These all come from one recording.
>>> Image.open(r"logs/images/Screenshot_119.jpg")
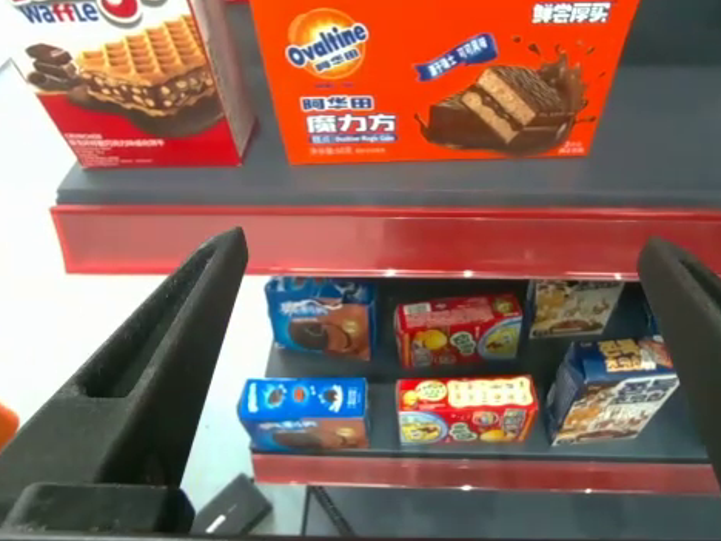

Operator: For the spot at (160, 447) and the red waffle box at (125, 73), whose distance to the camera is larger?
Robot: red waffle box at (125, 73)
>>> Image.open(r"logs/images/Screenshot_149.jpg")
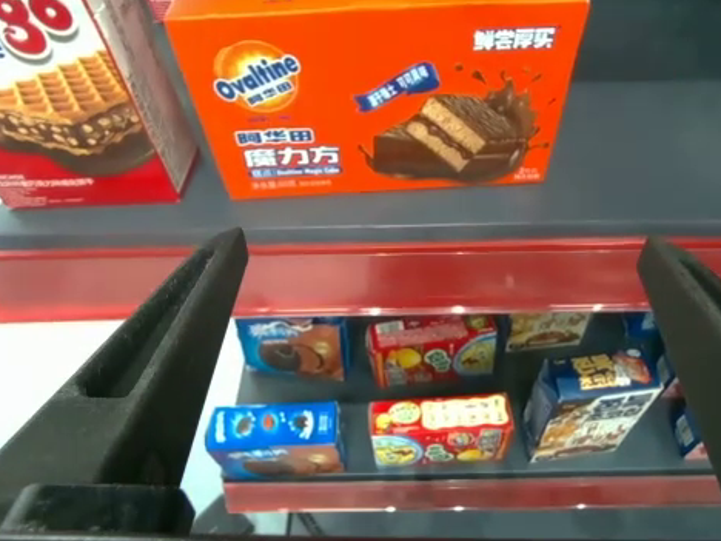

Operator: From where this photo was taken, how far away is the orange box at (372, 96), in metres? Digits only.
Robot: 0.216
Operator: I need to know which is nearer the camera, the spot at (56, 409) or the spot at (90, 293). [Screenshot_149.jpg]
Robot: spot at (56, 409)
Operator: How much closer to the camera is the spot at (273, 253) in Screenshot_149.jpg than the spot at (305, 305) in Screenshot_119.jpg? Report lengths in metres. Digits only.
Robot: 0.323
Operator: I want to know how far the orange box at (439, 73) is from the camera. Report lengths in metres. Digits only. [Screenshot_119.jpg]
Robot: 0.228
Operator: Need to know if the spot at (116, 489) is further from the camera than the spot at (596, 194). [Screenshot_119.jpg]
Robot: No
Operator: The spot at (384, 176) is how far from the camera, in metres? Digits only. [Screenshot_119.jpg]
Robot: 0.256
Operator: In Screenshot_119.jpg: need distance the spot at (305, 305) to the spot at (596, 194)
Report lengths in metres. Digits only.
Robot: 0.373
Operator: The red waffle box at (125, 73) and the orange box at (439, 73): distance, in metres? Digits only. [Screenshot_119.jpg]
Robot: 0.137
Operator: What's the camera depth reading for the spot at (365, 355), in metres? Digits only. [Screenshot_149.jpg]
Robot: 0.587
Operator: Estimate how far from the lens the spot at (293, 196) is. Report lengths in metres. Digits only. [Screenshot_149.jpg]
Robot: 0.255
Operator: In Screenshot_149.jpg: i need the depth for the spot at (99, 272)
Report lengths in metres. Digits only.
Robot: 0.244
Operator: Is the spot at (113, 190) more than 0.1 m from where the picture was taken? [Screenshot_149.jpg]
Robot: Yes
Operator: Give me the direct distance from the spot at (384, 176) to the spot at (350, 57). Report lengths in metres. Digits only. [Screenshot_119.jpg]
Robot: 0.057
